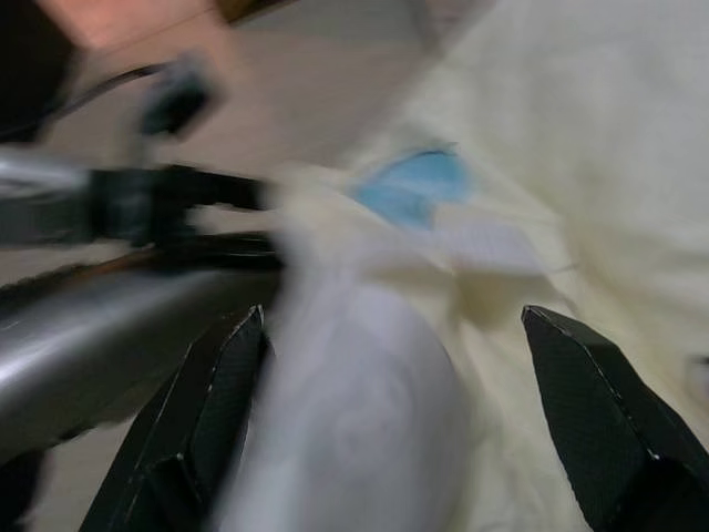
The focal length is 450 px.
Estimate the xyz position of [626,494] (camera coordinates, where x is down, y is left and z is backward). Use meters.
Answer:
(0.037, -0.042, -0.069)

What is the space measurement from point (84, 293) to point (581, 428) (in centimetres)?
26.6

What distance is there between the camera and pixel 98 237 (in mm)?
288

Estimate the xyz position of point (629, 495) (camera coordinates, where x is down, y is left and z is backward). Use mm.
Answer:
(37, -42, -69)

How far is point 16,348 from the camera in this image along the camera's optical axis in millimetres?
232

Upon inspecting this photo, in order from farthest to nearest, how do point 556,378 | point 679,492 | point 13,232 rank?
point 13,232
point 556,378
point 679,492

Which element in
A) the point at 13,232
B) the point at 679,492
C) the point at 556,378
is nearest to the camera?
the point at 679,492

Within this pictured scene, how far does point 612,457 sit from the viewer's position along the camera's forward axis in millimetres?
74

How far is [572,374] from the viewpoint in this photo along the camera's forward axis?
0.277 feet

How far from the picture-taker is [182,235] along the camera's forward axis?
286mm

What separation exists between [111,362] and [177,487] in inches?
8.75

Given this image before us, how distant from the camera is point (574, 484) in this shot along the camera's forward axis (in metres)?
0.082

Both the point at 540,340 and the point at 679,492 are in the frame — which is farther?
the point at 540,340

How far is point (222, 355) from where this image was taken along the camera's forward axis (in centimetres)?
8.4

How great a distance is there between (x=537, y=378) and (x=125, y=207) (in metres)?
0.256

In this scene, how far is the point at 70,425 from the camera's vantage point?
0.255 metres

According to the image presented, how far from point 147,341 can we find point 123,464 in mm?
220

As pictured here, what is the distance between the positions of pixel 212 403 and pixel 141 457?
0.043 feet

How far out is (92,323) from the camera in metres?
0.252

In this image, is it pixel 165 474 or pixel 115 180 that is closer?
pixel 165 474

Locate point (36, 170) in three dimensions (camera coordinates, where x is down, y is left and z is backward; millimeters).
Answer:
(-52, 191, -263)

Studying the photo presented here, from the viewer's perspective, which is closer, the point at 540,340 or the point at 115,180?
the point at 540,340
